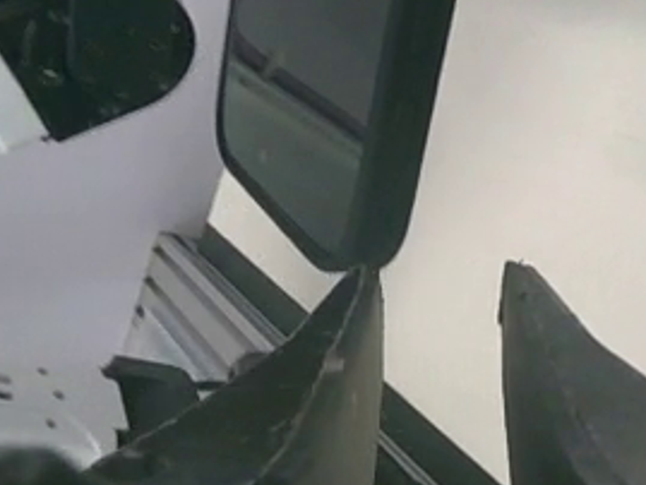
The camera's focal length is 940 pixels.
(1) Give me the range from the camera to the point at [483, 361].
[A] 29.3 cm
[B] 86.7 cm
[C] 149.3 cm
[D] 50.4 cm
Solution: D
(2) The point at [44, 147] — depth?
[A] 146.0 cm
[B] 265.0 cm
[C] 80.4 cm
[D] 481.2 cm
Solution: C
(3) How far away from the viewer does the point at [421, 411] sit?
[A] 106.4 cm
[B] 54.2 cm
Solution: B
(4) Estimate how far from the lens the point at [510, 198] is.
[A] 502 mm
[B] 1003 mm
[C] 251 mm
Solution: A
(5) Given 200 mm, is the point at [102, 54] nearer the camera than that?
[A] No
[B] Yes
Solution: A
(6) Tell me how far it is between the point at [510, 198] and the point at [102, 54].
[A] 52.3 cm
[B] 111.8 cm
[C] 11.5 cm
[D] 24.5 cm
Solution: D
